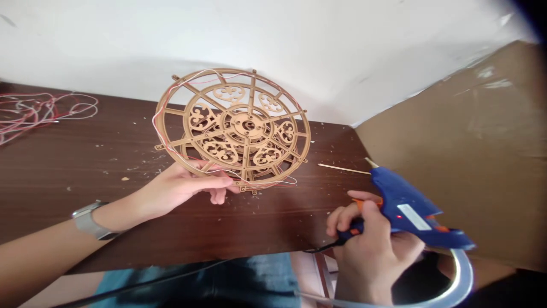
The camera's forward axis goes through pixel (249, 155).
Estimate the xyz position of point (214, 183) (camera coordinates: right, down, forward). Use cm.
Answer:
(-4.6, 4.9, 18.2)

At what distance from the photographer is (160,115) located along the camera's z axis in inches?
7.37

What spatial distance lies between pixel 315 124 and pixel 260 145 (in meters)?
0.279

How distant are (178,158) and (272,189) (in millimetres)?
189

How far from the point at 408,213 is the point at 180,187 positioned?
0.251m

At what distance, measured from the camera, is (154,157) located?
0.865 ft

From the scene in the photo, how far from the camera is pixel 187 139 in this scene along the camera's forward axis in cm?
19.7

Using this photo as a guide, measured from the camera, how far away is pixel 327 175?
33.0cm

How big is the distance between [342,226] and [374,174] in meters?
0.096

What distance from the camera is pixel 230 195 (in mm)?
254

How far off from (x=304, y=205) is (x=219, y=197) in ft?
0.595

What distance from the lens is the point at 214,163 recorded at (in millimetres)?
201

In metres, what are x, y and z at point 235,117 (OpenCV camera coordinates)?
(-0.022, -0.083, 0.225)

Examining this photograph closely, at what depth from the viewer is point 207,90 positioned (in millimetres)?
215

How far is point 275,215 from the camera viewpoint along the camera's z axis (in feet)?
0.835

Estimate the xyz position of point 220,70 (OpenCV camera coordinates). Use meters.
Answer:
(-0.046, -0.182, 0.221)

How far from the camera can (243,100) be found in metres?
0.236

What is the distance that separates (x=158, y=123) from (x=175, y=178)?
10.0 centimetres
